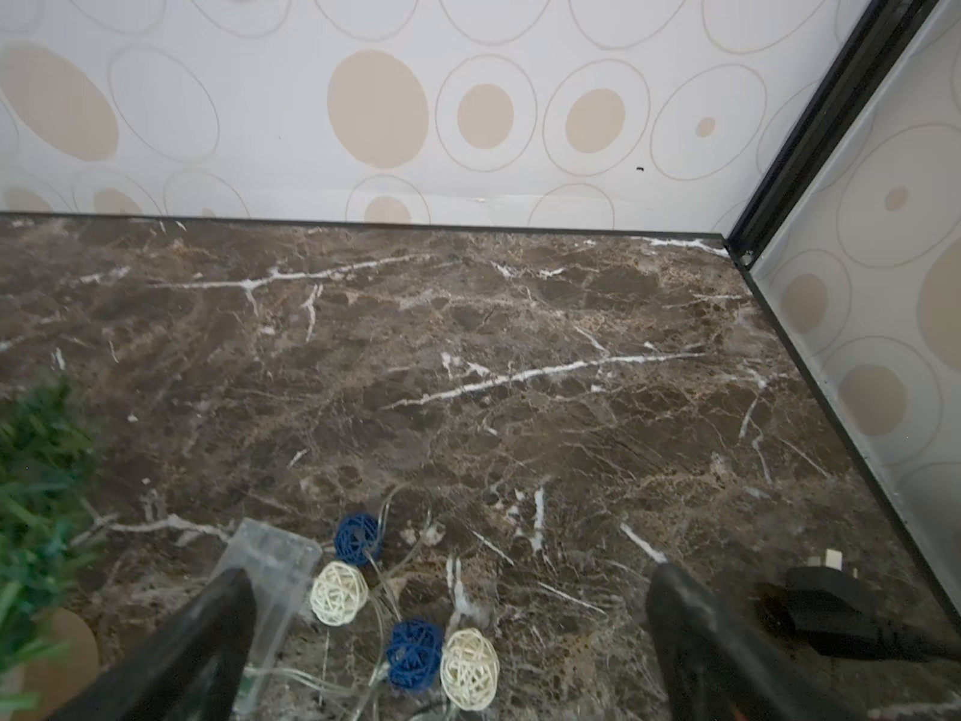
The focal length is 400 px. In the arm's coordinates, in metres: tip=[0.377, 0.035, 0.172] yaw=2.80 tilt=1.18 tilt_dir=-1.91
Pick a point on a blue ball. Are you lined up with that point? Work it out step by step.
Blue ball: pixel (417, 637)
Spot straight below the gripper: (449, 668)
Gap right in the picture ≈ -0.016 m
Gap up in the picture ≈ 0.011 m
Picture right, in the arm's axes = (cos(yaw), sin(yaw)) = (cos(2.80), sin(2.80)) = (-0.942, 0.335)
Picture up, in the arm's axes = (-sin(yaw), cos(yaw)) = (-0.335, -0.942)
Move = gap right × picture right + gap up × picture up = -0.016 × (-0.942, 0.335) + 0.011 × (-0.335, -0.942) = (0.011, -0.016) m
New position = tip + move = (0.377, 0.035) + (0.011, -0.016) = (0.388, 0.019) m
Length of the move = √(0.011² + (-0.016)²) = 0.019 m
Lined up (within 0.02 m)? 0.019 < 0.02, so yes
